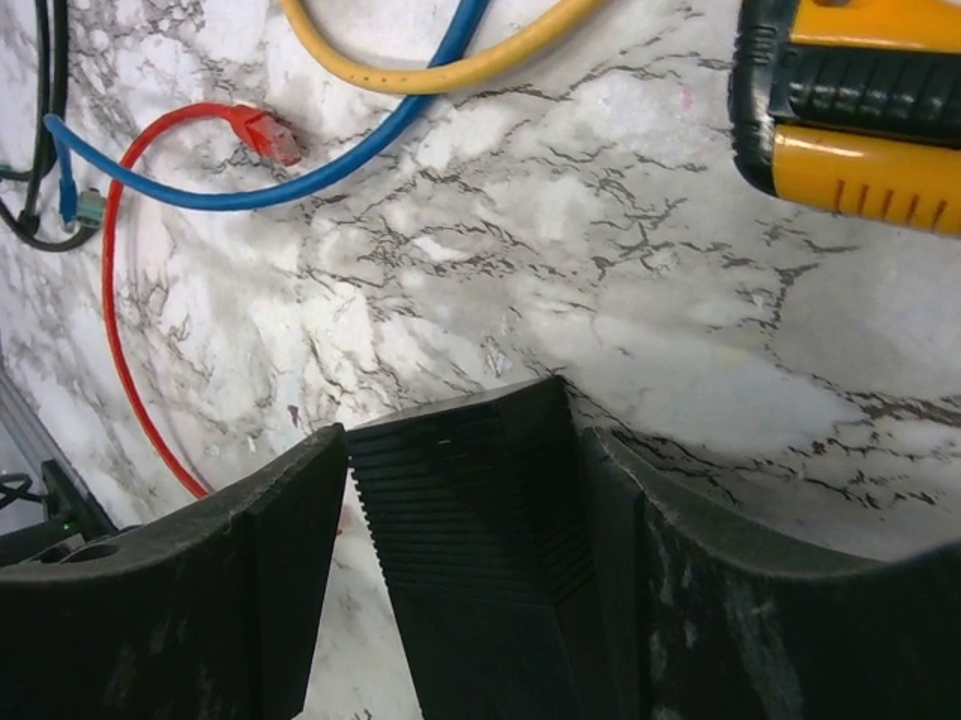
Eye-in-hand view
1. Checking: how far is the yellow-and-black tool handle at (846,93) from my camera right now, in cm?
Roughly 8.8 cm.
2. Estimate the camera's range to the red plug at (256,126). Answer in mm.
It's roughly 200 mm from the lens.
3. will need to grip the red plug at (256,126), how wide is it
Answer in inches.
Probably around 0.5 in.
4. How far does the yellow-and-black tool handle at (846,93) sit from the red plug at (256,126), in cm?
Roughly 17.8 cm.
